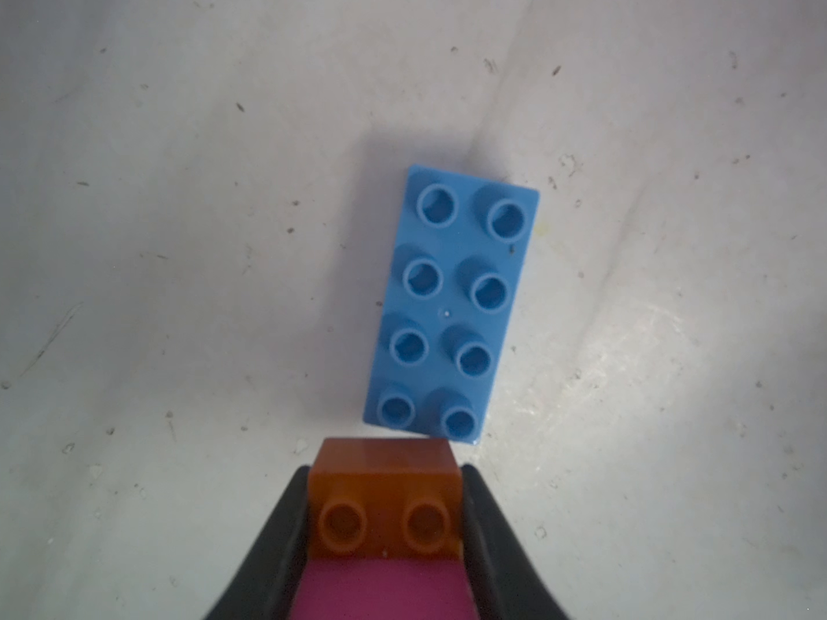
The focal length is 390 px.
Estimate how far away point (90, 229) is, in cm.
11.4
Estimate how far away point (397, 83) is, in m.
0.105
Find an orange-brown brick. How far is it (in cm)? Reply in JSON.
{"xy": [384, 488], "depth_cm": 7.8}
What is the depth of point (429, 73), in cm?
10.5
